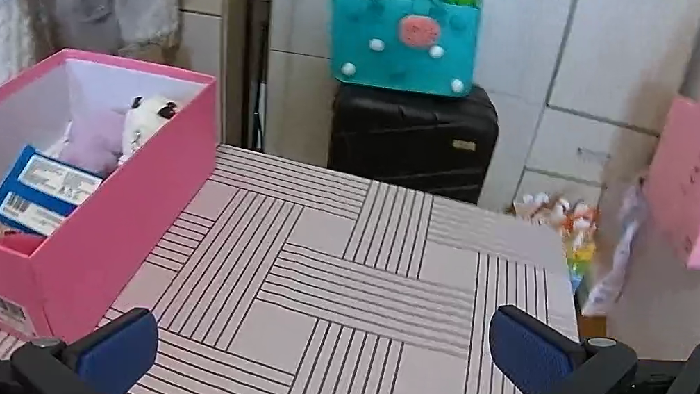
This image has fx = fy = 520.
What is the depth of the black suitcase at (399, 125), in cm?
108.7
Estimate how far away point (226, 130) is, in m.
1.569
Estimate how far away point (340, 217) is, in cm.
51.6
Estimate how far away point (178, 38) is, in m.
1.403
